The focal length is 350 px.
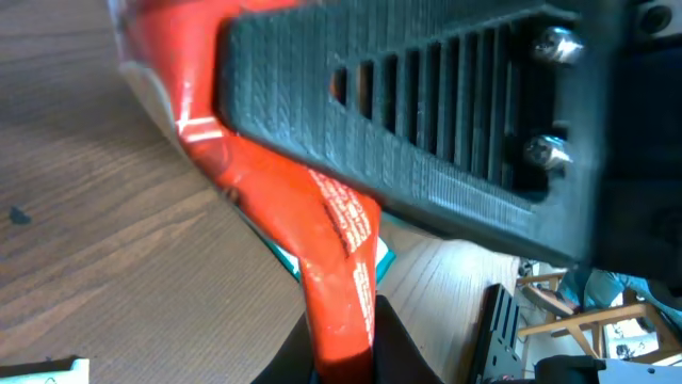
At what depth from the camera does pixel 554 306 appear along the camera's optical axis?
68.90 inches

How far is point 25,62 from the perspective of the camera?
1.033ft

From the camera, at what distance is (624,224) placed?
0.072 meters

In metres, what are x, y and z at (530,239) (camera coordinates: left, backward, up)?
(-0.038, -0.070, -0.010)

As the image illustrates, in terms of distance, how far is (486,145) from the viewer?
0.072m

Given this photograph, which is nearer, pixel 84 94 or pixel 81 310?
pixel 81 310

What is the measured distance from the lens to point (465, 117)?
69 mm

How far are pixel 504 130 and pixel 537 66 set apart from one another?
1.5 cm

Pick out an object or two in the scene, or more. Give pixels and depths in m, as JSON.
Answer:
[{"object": "red packet", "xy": [339, 251], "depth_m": 0.060}]

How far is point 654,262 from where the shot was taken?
2.72 inches

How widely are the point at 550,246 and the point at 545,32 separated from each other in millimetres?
44

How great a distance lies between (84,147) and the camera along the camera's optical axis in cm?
31.3

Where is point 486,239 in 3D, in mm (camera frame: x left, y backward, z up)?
(-29, -70, -9)

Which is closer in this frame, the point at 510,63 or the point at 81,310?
the point at 510,63

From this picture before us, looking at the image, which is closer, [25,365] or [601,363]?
[25,365]

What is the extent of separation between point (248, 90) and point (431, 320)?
1.623 feet

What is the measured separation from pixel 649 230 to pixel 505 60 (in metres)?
0.045

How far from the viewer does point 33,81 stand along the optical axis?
1.024ft
